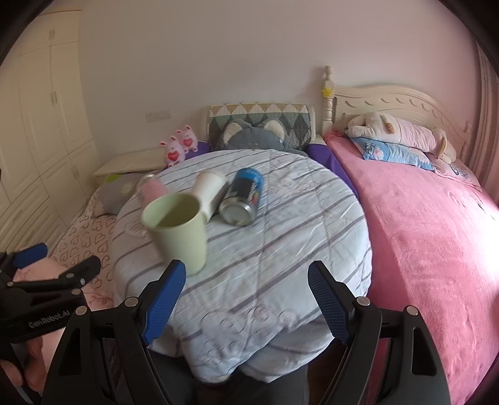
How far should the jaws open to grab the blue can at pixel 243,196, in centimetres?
5.9
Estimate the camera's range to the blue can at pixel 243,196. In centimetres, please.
31.1
